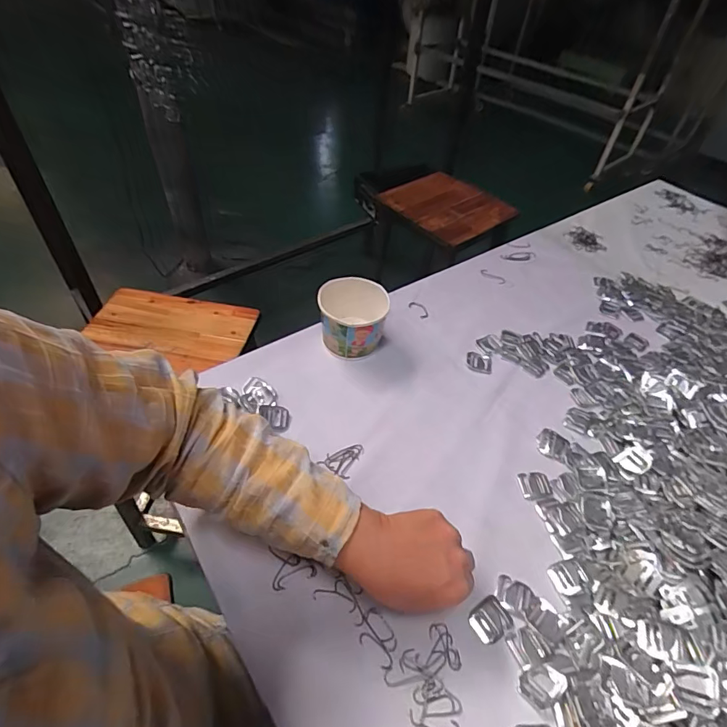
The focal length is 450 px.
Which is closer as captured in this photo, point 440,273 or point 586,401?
point 586,401

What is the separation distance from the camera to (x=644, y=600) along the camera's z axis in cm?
40.3

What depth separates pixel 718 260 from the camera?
827 mm

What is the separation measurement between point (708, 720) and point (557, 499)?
197mm

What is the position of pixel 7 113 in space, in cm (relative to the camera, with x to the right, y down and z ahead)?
(-75.3, -52.8, 94.5)

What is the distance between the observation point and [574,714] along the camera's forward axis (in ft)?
1.148

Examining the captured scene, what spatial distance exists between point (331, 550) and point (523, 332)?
448mm

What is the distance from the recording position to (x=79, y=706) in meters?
0.209

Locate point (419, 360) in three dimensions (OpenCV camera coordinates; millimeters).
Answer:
(77, -4, 606)

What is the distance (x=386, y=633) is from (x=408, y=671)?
3.3cm

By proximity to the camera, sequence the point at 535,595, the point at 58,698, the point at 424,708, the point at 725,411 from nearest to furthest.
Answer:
the point at 58,698
the point at 424,708
the point at 535,595
the point at 725,411

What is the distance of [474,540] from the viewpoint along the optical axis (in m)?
0.453

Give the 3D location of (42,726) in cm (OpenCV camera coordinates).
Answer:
(-14.3, 16.2, 19.9)

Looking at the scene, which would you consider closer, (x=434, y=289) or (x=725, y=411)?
(x=725, y=411)

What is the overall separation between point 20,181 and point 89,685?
1.246m

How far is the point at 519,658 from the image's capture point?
385 millimetres

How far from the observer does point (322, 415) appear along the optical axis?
54.6 cm

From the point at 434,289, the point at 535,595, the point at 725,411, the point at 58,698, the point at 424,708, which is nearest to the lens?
the point at 58,698

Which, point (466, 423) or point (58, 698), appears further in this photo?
point (466, 423)

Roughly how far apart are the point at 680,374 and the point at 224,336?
73.0cm

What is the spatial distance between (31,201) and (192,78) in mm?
495

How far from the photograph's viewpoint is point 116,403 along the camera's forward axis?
0.276m

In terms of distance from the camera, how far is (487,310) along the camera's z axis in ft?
2.268
